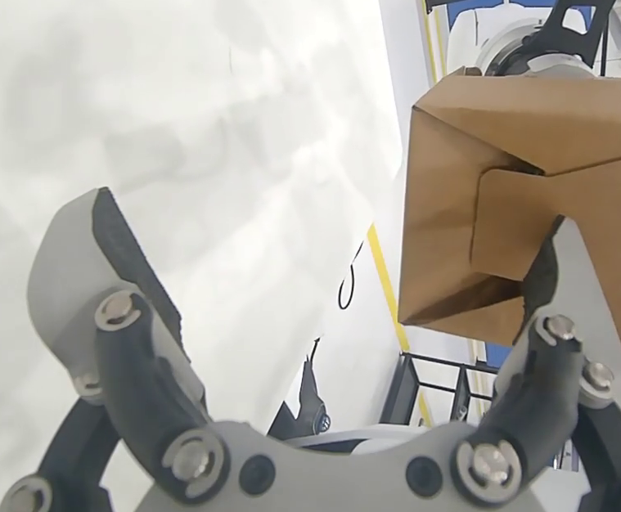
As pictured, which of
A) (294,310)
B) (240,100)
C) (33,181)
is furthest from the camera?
(294,310)

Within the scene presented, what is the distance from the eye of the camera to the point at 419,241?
0.142 m

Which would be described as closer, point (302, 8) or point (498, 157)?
point (498, 157)

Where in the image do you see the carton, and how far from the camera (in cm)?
(581,170), 10.5 cm

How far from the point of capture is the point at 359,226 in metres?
0.530

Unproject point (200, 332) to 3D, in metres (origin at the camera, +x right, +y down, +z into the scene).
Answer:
(-0.078, 0.054, 0.298)

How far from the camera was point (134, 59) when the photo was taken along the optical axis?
22.0 cm

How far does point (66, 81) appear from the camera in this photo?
0.192 meters

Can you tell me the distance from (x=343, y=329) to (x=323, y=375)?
22.6 centimetres

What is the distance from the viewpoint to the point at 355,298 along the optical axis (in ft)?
6.495

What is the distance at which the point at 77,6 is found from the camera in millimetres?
189

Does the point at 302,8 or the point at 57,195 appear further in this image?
the point at 302,8

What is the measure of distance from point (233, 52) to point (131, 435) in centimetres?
28.7

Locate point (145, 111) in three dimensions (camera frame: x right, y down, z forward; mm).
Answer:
(-99, -86, 232)

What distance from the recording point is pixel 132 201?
235 millimetres

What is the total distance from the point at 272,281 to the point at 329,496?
1.027ft

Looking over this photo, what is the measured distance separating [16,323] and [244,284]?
165 millimetres

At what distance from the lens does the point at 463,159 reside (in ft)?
0.394
